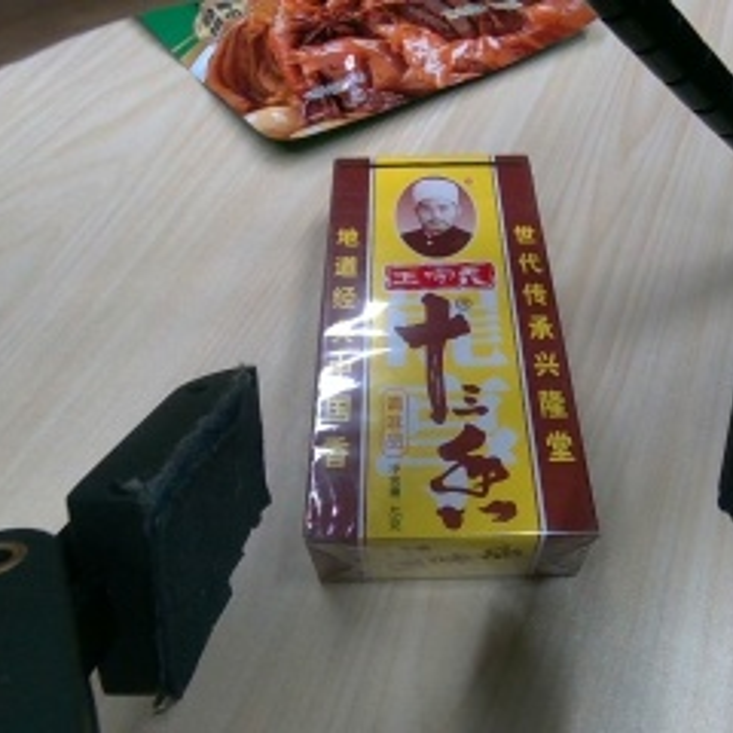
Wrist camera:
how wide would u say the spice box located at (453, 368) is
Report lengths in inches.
2.2 in.
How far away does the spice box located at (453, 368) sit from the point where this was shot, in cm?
15.3 cm.
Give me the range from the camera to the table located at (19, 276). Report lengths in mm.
200 mm.
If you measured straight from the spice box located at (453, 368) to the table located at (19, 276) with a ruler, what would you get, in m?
0.141 m.
